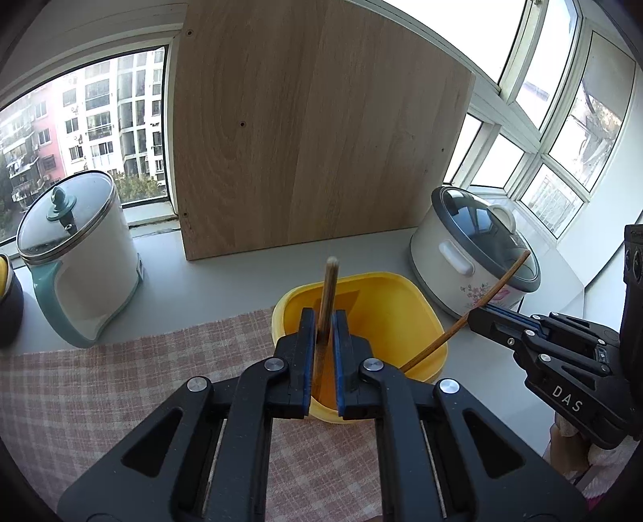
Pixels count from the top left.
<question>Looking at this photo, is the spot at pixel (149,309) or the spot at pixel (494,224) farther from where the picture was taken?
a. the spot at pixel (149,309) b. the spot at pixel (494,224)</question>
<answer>b</answer>
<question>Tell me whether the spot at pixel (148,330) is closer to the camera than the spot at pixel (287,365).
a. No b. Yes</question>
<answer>a</answer>
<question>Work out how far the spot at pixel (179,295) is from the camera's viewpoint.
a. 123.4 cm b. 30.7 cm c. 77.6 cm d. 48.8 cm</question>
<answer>b</answer>
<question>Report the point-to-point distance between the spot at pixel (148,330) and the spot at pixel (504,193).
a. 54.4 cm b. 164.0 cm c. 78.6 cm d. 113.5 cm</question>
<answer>b</answer>
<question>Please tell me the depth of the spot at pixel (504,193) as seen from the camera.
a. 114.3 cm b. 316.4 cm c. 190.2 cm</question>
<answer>a</answer>
